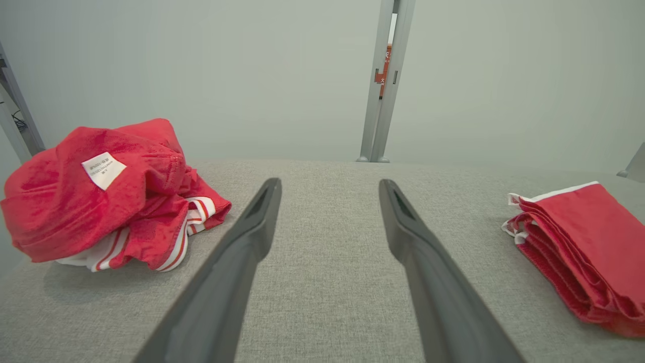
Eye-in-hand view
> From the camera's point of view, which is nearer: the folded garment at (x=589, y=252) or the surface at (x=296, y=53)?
The folded garment at (x=589, y=252).
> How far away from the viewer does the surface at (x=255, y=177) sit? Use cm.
Approx. 38.2 cm.
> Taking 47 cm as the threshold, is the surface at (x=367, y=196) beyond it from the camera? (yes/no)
No.
